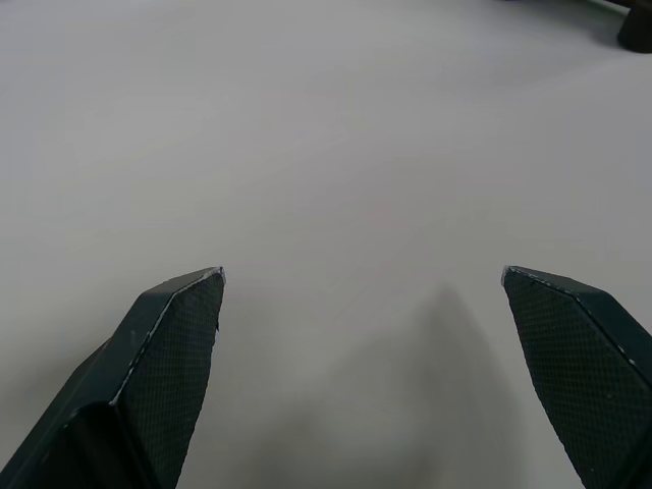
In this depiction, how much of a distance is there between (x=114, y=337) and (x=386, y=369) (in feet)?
0.22

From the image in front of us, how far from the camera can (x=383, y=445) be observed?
3.76 inches

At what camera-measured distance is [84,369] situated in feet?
0.20

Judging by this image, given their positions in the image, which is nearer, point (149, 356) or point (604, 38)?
point (149, 356)

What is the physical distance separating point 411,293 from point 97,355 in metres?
0.09

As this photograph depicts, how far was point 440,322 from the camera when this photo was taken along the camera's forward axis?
0.12 metres

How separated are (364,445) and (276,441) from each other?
21 mm

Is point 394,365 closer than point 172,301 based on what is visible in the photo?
No

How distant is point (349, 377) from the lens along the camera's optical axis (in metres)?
0.11

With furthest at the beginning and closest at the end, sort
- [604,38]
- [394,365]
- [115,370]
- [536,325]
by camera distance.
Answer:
[604,38] > [394,365] > [536,325] > [115,370]

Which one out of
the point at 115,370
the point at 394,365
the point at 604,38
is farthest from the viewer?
the point at 604,38

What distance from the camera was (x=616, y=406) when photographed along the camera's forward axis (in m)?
0.06

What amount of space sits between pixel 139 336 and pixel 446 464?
7.2 cm

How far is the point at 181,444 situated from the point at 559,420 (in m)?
0.07

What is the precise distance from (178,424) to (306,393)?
0.04 meters

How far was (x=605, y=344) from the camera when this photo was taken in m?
0.06

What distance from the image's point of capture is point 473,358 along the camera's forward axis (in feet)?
0.35

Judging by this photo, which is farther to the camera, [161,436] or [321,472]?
[321,472]

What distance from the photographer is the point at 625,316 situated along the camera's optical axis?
6.7cm

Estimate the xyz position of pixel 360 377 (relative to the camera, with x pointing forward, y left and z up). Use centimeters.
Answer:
(10.6, -0.9, -3.5)

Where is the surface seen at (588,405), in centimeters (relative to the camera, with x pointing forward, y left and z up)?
(6.9, -4.5, -2.8)

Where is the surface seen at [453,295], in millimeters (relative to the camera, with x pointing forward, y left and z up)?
(120, -38, -15)

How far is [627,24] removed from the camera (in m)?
0.21
